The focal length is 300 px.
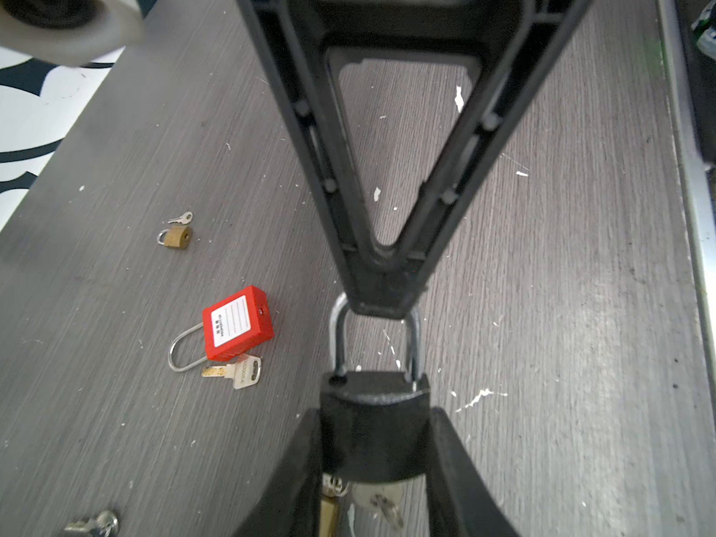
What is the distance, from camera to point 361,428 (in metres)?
0.09

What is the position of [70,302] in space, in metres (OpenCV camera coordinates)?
(-0.294, 0.032, 0.325)

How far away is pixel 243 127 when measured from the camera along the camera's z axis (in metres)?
0.34

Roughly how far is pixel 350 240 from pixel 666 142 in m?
0.27

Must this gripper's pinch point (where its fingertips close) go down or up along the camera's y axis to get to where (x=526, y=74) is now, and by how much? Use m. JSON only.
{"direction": "up", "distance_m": 0.080}

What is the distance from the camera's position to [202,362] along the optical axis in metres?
0.25

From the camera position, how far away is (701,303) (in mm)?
164

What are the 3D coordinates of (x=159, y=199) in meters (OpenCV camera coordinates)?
(-0.219, -0.072, 0.342)

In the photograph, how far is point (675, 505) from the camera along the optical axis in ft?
0.47

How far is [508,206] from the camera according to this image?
21.8 cm

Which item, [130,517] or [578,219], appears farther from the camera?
[130,517]

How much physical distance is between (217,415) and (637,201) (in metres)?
0.33

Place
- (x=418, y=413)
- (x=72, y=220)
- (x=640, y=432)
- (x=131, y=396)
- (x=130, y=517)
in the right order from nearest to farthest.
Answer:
(x=418, y=413) → (x=640, y=432) → (x=130, y=517) → (x=131, y=396) → (x=72, y=220)

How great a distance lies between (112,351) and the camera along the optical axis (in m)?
0.28

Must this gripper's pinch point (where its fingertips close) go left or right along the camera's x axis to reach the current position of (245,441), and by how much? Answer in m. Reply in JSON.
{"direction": "left", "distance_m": 0.082}

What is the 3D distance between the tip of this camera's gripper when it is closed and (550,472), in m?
0.13

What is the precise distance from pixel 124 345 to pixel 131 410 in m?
0.06

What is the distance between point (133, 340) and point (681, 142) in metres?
0.46

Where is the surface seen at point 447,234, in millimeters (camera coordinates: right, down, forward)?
(21, -8, 69)

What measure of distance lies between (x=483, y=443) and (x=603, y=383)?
0.249 feet

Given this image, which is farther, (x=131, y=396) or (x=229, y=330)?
(x=131, y=396)

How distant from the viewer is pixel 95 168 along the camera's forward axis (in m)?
0.40

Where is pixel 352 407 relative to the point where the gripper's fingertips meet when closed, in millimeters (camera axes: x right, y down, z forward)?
(-5, -11, -11)

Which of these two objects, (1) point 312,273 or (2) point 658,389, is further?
(1) point 312,273

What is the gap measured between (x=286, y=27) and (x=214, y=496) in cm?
25.7

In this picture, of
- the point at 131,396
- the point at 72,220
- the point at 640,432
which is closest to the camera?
the point at 640,432

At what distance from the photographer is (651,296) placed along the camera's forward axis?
17.3 centimetres
